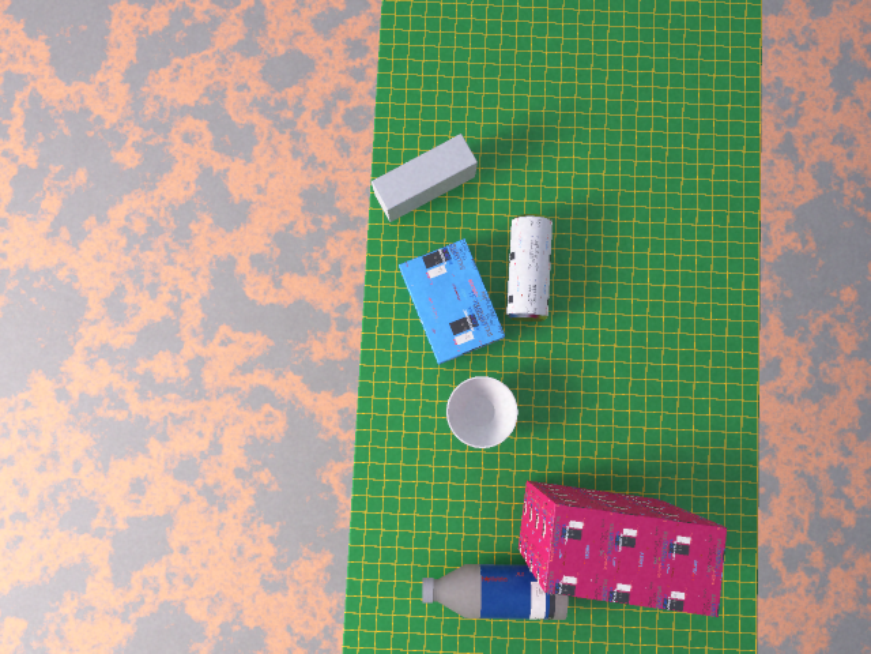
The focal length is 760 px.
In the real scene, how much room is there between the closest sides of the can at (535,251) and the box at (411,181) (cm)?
8
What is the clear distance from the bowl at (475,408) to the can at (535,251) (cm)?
8
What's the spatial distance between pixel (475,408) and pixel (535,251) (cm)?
22
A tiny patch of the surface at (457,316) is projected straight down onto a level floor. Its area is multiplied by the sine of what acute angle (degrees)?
90
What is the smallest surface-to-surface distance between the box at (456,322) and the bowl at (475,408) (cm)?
3
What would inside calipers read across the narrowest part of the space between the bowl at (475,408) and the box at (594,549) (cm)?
6
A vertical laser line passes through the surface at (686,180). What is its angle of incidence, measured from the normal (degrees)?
0
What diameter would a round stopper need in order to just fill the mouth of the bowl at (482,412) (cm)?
9
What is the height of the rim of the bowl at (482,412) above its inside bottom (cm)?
4
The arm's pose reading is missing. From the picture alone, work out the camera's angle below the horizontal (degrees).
84
